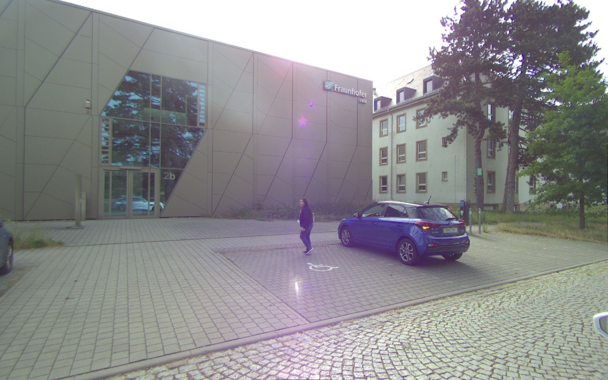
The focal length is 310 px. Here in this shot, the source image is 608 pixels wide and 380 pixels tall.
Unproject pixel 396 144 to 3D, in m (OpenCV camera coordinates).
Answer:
(10.96, -5.56, 37.75)

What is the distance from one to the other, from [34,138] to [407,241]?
54.1 feet

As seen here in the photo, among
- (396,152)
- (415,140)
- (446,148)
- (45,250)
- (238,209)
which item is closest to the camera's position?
(45,250)

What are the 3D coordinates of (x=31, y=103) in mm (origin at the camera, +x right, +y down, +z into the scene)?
(-12395, -3858, 14051)

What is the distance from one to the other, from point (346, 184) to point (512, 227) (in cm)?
1099

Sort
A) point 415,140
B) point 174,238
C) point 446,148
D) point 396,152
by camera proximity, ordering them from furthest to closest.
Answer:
point 396,152 → point 415,140 → point 446,148 → point 174,238

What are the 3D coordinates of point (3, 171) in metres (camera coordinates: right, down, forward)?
(-13.15, -0.86, 13.56)

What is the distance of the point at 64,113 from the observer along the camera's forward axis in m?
14.6

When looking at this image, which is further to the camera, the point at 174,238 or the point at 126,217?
the point at 126,217

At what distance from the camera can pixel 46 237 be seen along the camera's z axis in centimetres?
873

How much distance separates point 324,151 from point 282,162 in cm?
340

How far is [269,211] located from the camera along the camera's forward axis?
17.7 m

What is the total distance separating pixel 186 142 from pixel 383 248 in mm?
34709

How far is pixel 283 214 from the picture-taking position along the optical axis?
691 inches

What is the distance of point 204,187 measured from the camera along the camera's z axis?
58.4ft

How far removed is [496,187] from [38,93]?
37436 millimetres

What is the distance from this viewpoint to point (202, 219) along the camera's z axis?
14.9m

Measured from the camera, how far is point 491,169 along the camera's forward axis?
107ft

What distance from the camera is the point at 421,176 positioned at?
134 feet

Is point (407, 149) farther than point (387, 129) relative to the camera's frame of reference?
No

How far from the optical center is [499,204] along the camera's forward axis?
2732 centimetres

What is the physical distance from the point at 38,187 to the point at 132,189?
371 centimetres
